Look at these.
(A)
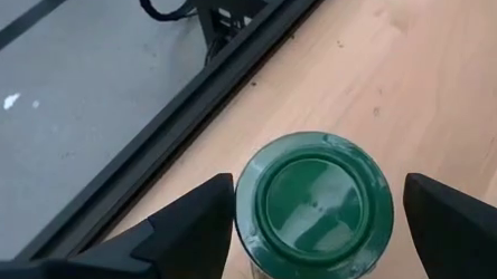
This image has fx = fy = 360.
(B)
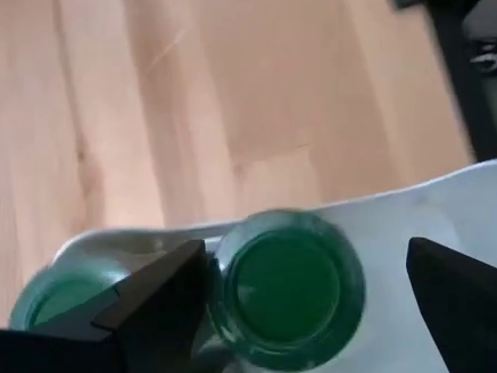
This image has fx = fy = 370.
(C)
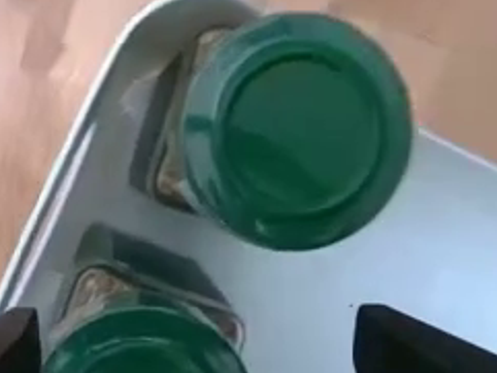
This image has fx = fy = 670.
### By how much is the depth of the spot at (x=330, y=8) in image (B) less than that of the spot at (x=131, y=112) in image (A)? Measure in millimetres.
936 millimeters

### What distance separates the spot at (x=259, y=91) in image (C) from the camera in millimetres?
around 126 millimeters

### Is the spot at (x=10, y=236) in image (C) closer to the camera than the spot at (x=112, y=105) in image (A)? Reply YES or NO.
YES

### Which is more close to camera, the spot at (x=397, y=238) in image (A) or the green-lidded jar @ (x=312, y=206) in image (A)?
the green-lidded jar @ (x=312, y=206) in image (A)

